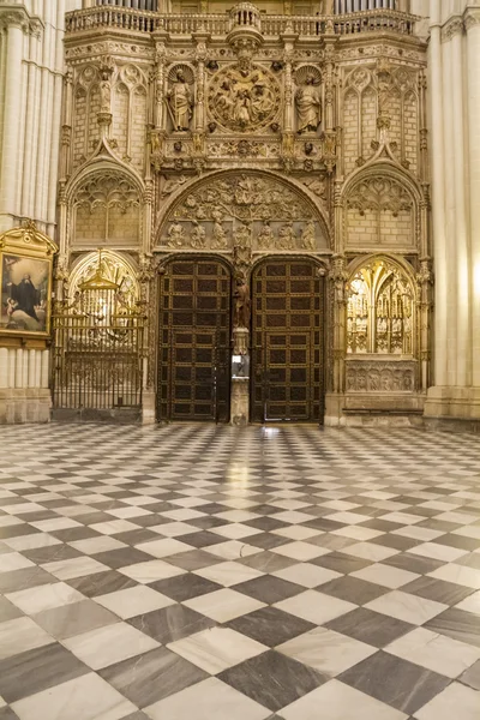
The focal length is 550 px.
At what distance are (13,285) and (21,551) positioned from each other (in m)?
11.4

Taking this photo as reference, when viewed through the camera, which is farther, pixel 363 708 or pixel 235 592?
pixel 235 592

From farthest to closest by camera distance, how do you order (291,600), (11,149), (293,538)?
(11,149)
(293,538)
(291,600)

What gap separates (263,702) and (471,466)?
6.69 meters

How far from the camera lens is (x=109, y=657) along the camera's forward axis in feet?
7.65

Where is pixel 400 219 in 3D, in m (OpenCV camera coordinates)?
(4.68, -4.12, 15.95)

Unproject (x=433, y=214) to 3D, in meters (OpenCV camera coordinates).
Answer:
(5.40, -4.06, 15.22)

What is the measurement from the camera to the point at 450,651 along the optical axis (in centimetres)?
244

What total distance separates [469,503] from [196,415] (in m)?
10.6

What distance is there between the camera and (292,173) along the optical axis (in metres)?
15.8

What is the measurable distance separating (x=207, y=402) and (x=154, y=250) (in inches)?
181

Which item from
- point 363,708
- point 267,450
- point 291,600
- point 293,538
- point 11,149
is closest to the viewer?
point 363,708

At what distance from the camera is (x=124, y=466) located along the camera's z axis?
7379 millimetres

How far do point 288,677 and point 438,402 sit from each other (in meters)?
13.3

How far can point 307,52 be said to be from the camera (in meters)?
16.0

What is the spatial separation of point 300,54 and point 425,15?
3899 millimetres

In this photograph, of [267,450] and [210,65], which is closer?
[267,450]

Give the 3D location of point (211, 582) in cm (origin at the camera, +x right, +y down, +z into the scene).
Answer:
(-17, 131, 321)

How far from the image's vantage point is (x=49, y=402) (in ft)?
48.0

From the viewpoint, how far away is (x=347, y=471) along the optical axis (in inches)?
289

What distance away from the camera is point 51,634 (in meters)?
2.54

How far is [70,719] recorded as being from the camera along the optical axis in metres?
1.90
